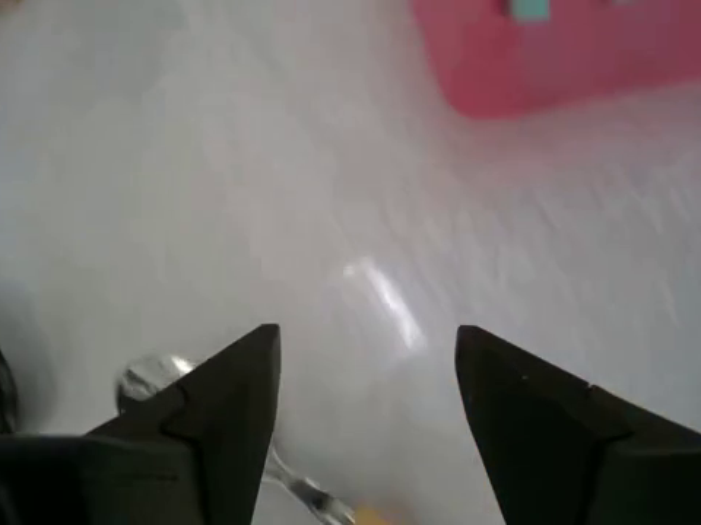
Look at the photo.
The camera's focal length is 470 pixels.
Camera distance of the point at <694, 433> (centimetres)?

Around 6.4 cm.

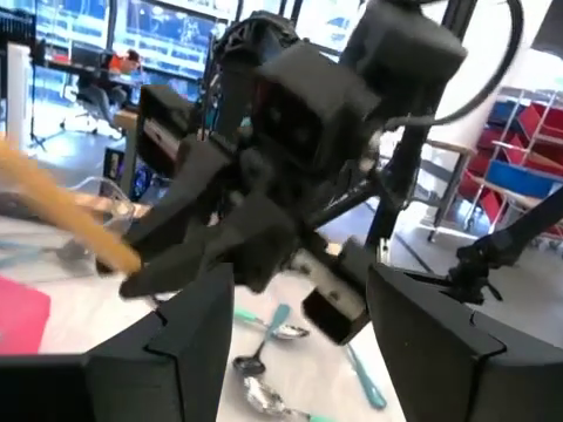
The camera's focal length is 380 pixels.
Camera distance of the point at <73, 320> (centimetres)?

Around 46.9 cm.

